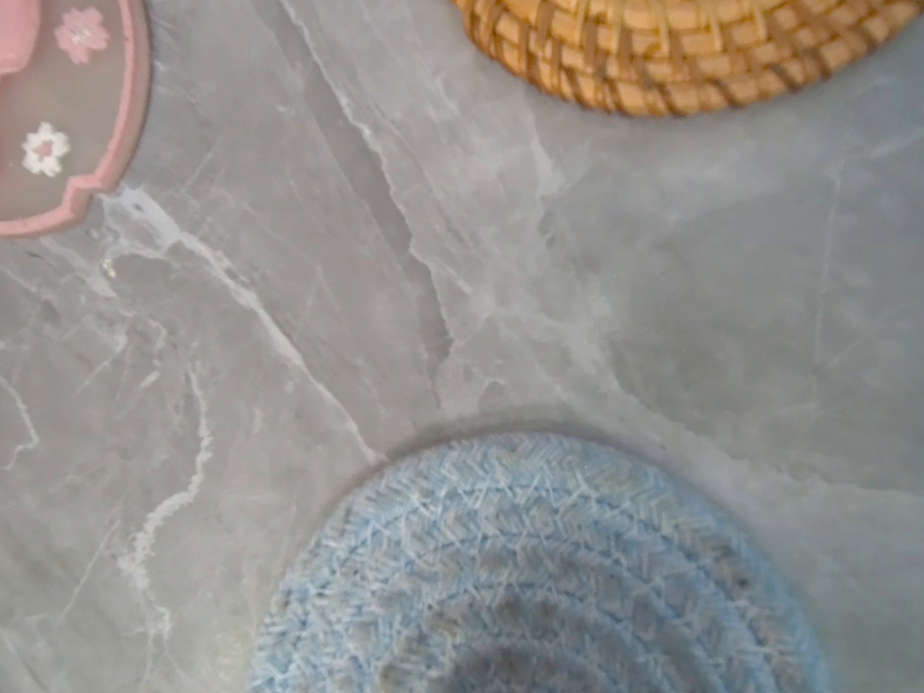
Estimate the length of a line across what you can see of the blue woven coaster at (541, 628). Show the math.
Actual size: about 10.3 cm
Edges: (248, 687), (832, 687)
Apparent size = 832 - 248 = 584 px
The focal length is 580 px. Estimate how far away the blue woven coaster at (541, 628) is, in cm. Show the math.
Distance from the camera = focal length * actual size / apparent size = 580 * 10.3 / 584 = 10.2 cm
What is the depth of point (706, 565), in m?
0.10
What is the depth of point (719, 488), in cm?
10.2
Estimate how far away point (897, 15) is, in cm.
9.4
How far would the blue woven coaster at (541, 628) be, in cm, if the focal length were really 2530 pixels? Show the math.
Distance from the camera = focal length * actual size / apparent size = 2530 * 10.3 / 584 = 44.6 cm
